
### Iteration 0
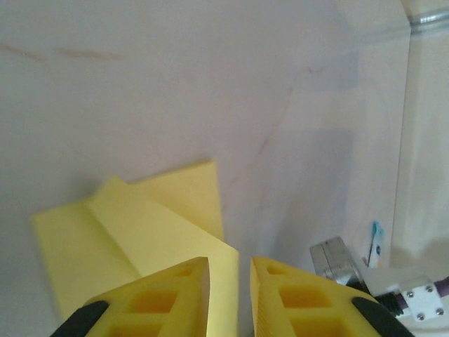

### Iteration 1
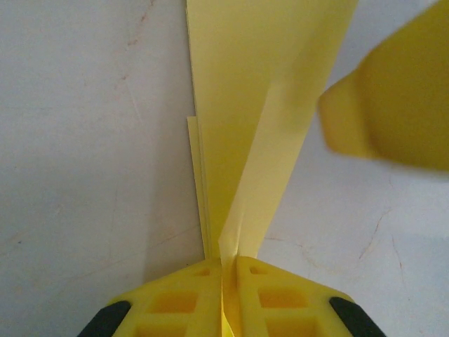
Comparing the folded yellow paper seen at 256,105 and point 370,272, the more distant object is point 370,272.
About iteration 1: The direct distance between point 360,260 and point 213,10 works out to 13.7 centimetres.
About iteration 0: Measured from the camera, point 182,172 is 15.3 centimetres away.
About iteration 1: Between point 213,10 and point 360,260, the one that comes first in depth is point 213,10.
